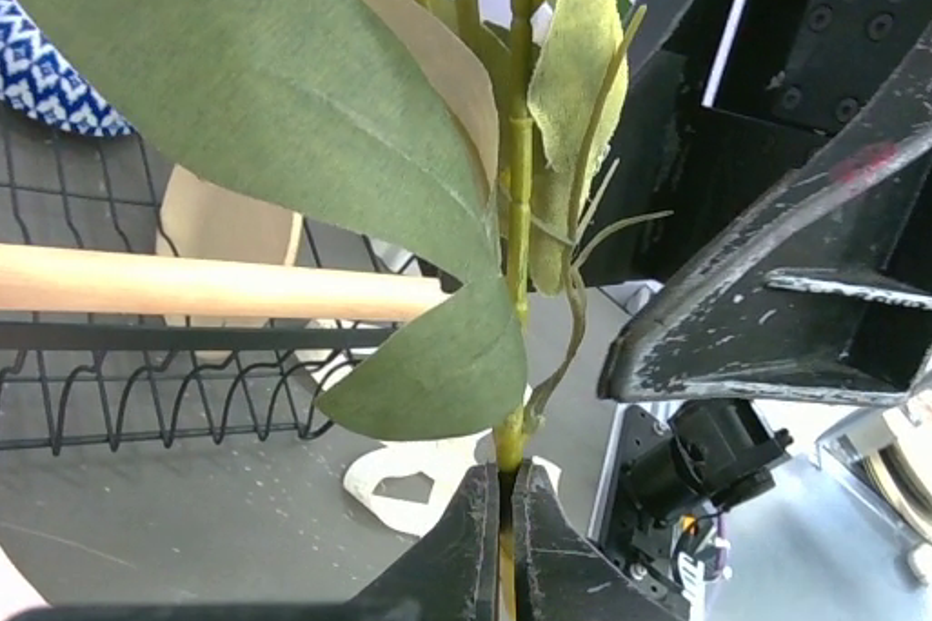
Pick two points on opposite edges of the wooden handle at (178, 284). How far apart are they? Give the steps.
Physical span ≈ 1.8 cm
Edge pixels: (176, 313), (180, 259)
Span in pixels = √((180 - 176)² + (313 - 259)²) = 54 px
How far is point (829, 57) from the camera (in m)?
0.165
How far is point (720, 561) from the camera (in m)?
0.654
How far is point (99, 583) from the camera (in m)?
0.346
